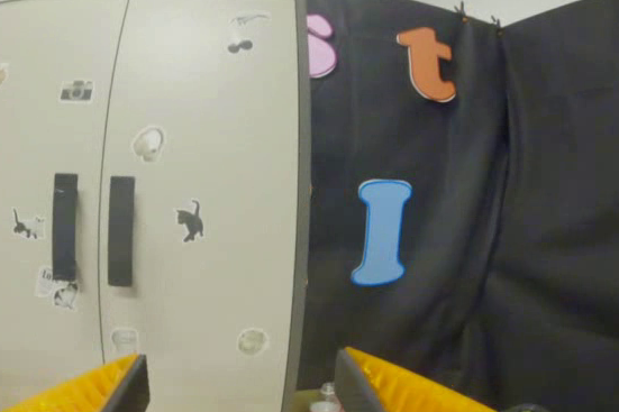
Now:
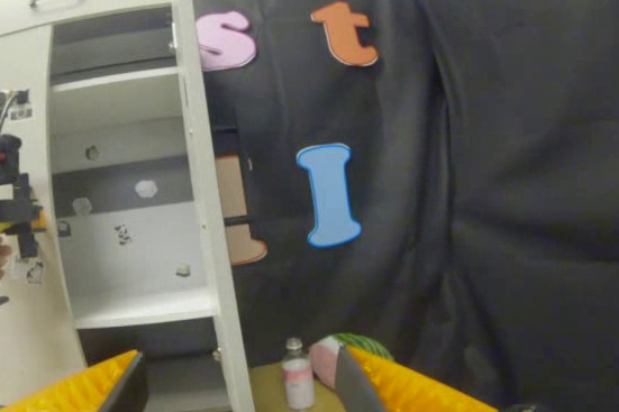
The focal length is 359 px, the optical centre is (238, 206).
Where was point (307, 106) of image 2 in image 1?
[378, 134]
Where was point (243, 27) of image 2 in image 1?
[325, 35]
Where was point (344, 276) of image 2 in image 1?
[377, 317]
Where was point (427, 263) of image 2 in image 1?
[454, 309]
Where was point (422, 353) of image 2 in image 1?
hidden
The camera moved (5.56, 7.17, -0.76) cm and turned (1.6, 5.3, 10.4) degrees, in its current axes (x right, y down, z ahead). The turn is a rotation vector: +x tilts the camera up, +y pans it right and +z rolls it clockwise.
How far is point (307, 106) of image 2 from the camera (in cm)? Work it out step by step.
In image 1: (378, 134)
Lens distortion: too large to triangulate
Depth ≈ 96.3 cm
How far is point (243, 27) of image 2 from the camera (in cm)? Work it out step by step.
In image 1: (325, 35)
Lens distortion: too large to triangulate
Depth ≈ 96.1 cm
